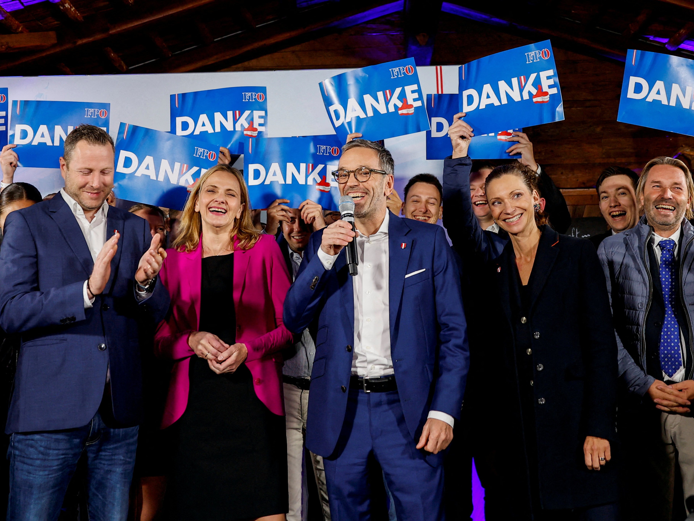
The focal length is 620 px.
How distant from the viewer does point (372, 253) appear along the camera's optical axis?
7.58 feet

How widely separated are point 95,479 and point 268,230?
1.84 metres

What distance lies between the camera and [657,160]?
2.91 metres

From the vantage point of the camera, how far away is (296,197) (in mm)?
3806

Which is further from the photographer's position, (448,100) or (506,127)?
(448,100)

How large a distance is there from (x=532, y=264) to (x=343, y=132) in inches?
66.8

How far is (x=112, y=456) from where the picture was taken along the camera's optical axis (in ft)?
7.25

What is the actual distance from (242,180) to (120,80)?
2750 millimetres

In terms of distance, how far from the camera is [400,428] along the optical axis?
2.09 meters

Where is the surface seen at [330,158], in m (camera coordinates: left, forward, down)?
(0.10, 3.88, -0.64)

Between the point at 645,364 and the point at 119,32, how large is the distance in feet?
17.6

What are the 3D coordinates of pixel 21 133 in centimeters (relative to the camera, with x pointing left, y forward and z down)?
(211, 401, -82)

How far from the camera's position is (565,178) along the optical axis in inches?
271

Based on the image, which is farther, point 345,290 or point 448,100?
point 448,100

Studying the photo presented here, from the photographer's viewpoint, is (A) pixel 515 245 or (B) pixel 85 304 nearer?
(B) pixel 85 304

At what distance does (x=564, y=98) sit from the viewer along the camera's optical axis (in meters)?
7.00

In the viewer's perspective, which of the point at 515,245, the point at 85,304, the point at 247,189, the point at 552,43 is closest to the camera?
the point at 85,304

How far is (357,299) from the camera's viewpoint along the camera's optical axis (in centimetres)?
225

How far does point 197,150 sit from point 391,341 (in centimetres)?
219

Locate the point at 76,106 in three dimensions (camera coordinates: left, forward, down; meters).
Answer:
(1.75, 4.00, -0.99)

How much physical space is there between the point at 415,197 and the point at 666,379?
157cm

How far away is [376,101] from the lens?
3.70 meters

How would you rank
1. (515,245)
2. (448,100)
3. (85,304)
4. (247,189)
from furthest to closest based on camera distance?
(448,100) > (247,189) > (515,245) > (85,304)
